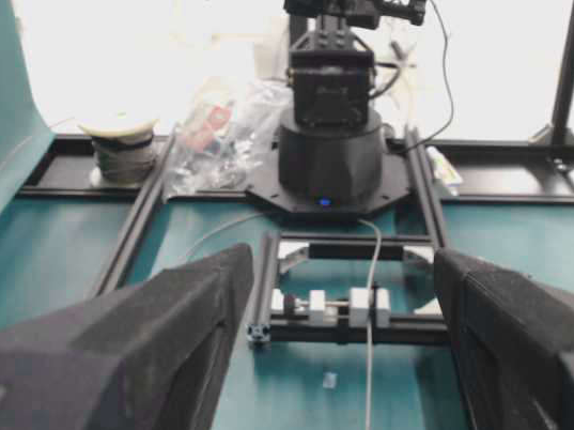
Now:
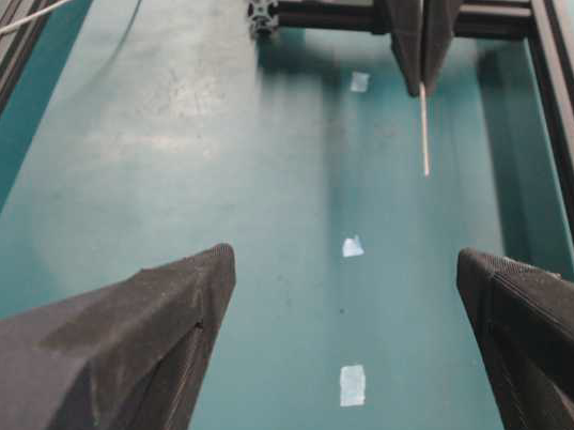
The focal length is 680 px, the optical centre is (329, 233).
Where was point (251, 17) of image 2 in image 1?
[250, 335]
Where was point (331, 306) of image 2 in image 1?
out of view
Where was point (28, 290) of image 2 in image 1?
out of view
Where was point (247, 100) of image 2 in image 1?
[248, 397]
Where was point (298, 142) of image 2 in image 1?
[286, 429]
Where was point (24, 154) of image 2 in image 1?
out of view
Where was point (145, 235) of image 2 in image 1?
out of view
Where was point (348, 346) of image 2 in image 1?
out of view
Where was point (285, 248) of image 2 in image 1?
out of view
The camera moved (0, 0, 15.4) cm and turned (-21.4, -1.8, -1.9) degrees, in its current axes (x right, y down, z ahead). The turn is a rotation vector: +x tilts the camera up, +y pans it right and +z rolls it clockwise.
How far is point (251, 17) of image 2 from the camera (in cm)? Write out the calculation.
Match in image 1: (250, 335)
Lens distortion: small
With the camera's turn undone = (250, 335) rotated by (21.4, 1.8, 1.9) degrees = (272, 75)
Parallax in y = 75 − 17 = 58 px
Pixels from centre = 75 − 233 = -158 px
Depth = (focal length × move down − pixels from centre × move ahead) ÷ parallax = (680 × 0 − (-158) × 15.4) ÷ 58 = (0 − (-2433.2)) ÷ 58 = 2433.2 ÷ 58 = 42.0 cm
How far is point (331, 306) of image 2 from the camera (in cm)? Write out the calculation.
Match in image 1: out of view, so can't triangulate
Depth ≈ 30.7 cm
